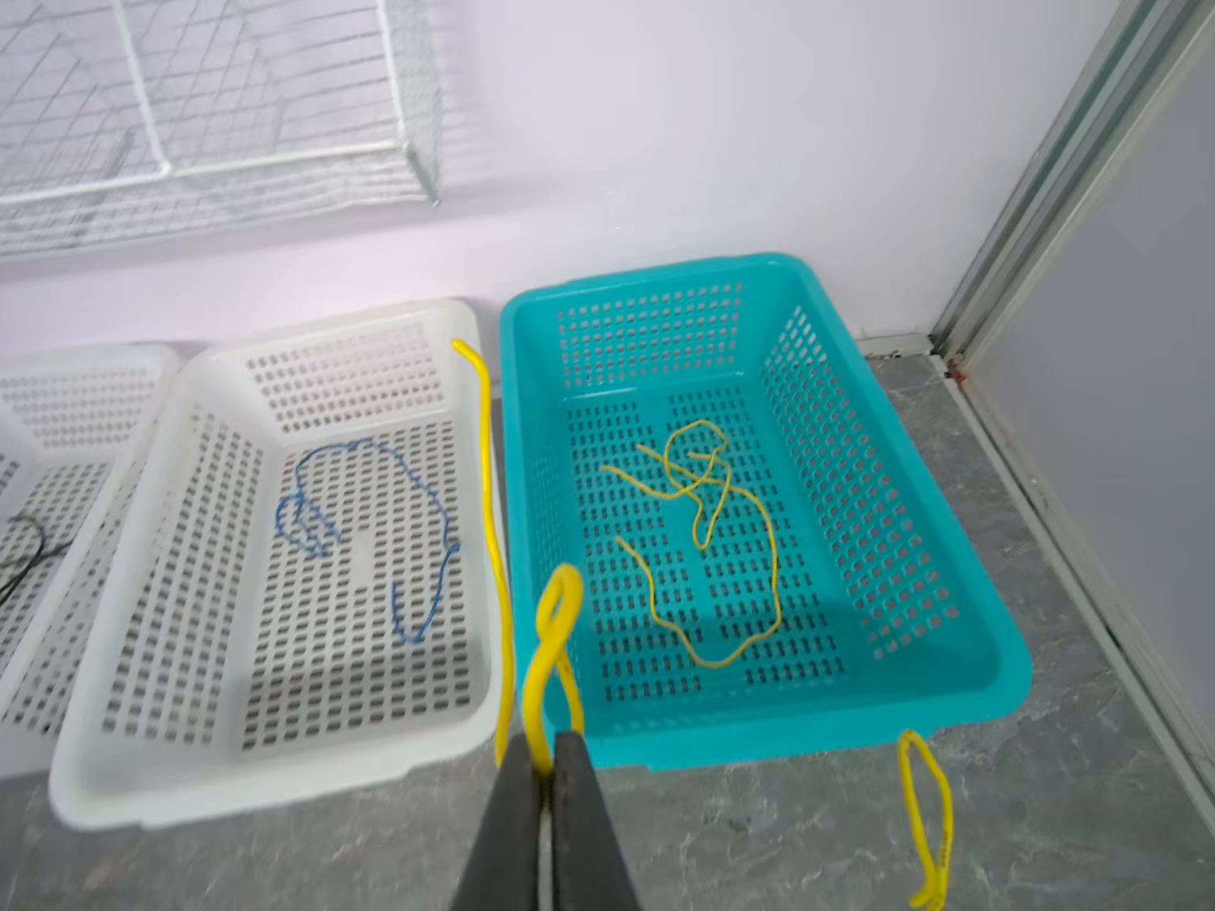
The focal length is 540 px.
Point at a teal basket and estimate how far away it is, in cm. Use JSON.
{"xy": [636, 353], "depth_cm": 50.2}
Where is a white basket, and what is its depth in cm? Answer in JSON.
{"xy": [254, 694], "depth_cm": 40.5}
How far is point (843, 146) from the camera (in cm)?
41.2
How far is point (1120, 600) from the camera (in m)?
0.384
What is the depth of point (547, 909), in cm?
15.8
